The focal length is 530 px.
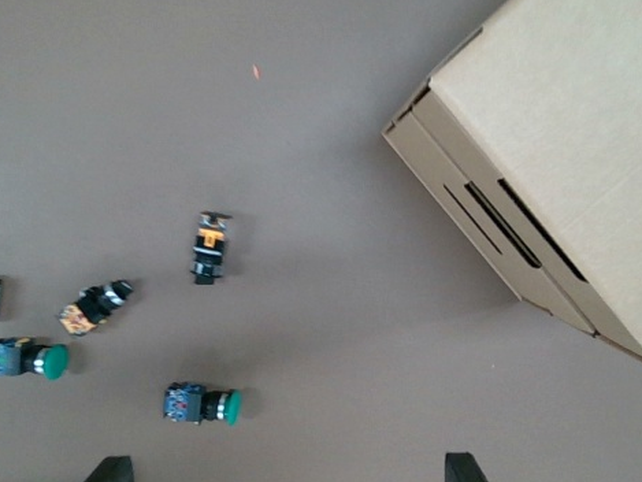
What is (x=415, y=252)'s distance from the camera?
0.580m

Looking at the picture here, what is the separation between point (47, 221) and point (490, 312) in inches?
19.57

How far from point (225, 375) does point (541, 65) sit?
0.444 meters

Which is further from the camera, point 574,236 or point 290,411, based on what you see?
point 290,411

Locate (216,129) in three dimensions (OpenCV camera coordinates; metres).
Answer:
(-0.110, -0.118, 0.569)

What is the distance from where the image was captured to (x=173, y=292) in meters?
0.583

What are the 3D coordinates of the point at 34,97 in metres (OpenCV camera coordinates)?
(-0.302, -0.150, 0.566)

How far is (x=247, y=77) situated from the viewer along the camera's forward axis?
0.565 metres

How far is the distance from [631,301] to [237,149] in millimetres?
397

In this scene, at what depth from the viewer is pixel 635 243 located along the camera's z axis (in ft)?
1.073

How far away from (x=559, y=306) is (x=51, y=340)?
1.731ft

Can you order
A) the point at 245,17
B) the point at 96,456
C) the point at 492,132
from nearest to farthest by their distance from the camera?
the point at 492,132
the point at 245,17
the point at 96,456

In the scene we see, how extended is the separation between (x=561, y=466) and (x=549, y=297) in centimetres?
26.9

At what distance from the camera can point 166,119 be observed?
1.865ft

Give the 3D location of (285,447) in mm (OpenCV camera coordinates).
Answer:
(-41, 238, 597)

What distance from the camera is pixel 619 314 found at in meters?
0.332

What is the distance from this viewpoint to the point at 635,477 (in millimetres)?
601

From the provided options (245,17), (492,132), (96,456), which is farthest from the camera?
(96,456)

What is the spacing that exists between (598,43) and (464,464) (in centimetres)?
28.4

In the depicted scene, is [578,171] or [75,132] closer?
[578,171]

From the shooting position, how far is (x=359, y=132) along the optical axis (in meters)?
0.570

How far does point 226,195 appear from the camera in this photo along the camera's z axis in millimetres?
575

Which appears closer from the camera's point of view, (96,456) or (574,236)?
(574,236)
